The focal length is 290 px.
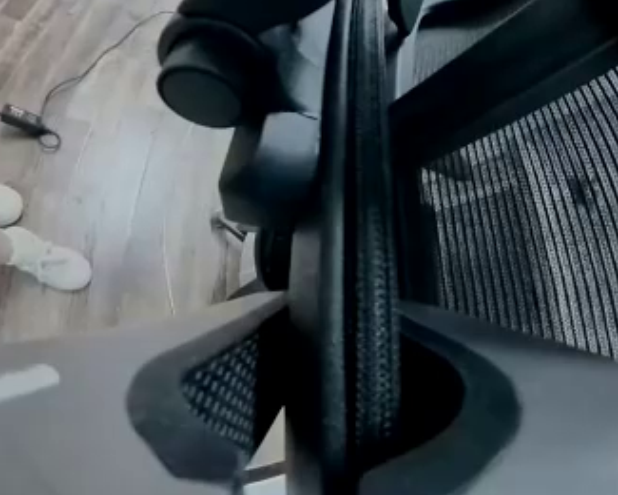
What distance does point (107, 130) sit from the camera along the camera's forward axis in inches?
28.33

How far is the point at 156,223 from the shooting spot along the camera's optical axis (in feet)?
2.642

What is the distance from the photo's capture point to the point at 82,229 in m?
0.680

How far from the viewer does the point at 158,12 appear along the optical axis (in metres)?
0.797

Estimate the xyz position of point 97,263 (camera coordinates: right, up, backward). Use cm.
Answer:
(-55.4, -7.2, -70.1)

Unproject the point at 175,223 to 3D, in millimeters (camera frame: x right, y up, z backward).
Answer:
(-400, 57, -841)

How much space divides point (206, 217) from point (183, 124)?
1.060 ft

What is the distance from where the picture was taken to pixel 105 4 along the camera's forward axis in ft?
2.208

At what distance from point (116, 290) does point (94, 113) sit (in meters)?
0.512

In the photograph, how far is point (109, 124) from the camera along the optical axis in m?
0.721

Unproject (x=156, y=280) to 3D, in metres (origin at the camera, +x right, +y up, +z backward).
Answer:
(-0.424, -0.109, -0.794)

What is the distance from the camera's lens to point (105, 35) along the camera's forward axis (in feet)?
2.262

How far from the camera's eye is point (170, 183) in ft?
2.736

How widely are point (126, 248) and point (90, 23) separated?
765 mm

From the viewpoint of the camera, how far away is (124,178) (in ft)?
2.466
